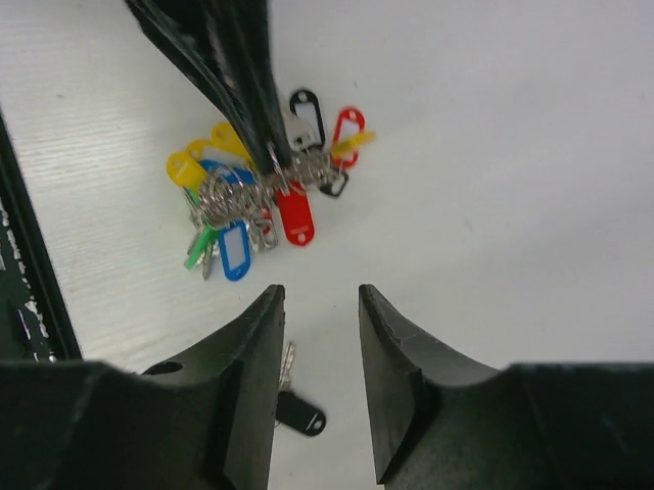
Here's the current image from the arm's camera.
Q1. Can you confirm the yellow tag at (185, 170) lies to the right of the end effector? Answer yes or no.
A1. no

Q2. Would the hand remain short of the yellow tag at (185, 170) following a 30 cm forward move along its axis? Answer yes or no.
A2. no

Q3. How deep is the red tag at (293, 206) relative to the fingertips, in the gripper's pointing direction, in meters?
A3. 0.122 m

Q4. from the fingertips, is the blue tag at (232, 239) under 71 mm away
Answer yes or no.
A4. no

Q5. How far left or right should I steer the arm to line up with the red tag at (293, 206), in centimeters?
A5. 2.2 cm left

